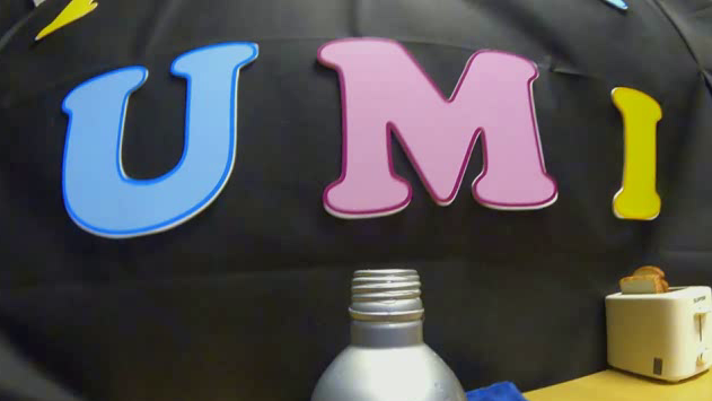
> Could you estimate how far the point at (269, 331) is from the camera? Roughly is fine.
42 centimetres
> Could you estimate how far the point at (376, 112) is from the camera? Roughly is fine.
49 centimetres
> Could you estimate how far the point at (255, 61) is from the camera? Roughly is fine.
50 centimetres
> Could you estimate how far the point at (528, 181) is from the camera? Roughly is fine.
49 centimetres
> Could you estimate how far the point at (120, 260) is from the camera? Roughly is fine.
42 centimetres
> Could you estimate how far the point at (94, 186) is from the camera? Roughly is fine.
42 centimetres
